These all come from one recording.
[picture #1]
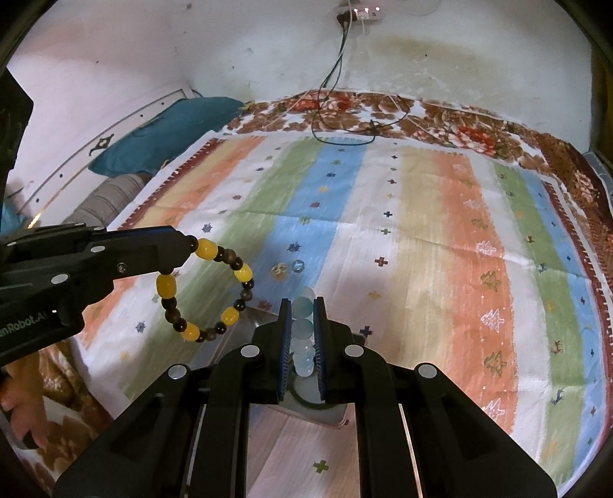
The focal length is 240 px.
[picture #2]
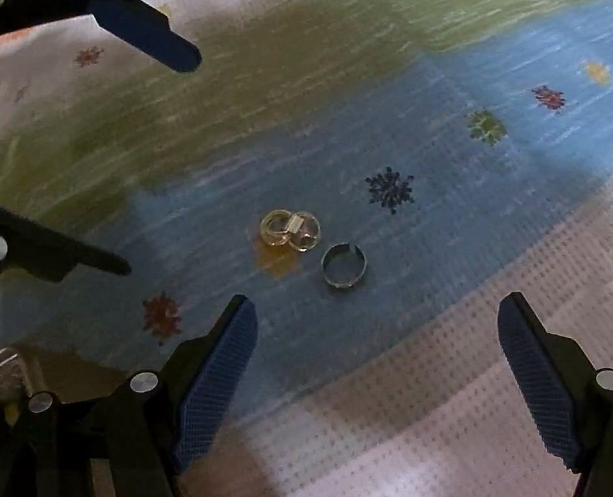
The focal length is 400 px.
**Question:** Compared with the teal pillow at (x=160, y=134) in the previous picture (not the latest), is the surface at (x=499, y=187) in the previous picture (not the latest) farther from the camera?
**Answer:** No.

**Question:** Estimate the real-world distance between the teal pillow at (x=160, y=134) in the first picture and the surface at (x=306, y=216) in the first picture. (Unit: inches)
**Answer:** The Euclidean distance from the teal pillow at (x=160, y=134) in the first picture to the surface at (x=306, y=216) in the first picture measures 28.0 in.

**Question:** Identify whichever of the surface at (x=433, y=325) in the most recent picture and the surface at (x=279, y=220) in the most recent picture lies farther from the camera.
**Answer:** From the camera's viewpoint, the farther of the surface at (x=433, y=325) in the most recent picture and the surface at (x=279, y=220) in the most recent picture is the surface at (x=279, y=220) in the most recent picture.

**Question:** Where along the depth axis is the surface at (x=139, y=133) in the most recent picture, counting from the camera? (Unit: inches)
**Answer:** Seen from the camera, the surface at (x=139, y=133) in the most recent picture lies at a depth of 7.6 in.

